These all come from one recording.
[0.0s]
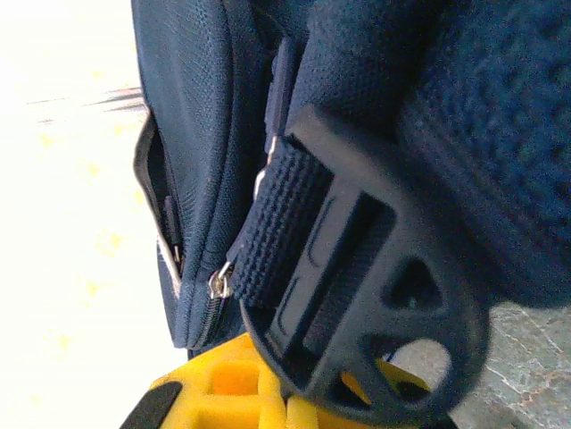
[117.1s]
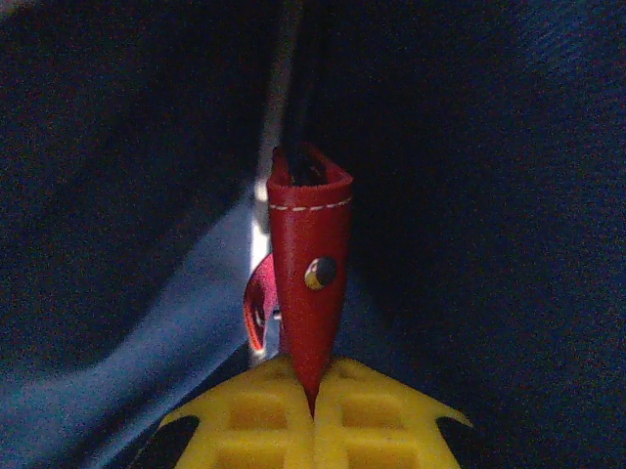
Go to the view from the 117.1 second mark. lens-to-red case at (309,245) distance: 69 mm
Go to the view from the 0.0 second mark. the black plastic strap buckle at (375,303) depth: 51 mm
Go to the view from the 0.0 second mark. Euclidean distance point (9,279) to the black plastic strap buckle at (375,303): 727 mm
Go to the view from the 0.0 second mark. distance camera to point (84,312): 612 mm
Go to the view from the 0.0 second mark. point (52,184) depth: 631 mm
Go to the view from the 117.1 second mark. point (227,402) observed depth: 69 mm
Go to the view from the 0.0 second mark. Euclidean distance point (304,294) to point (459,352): 25 mm
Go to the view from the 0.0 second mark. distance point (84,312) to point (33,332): 78 mm
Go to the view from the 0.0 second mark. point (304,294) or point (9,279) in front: point (304,294)
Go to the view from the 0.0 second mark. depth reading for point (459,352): 44 mm
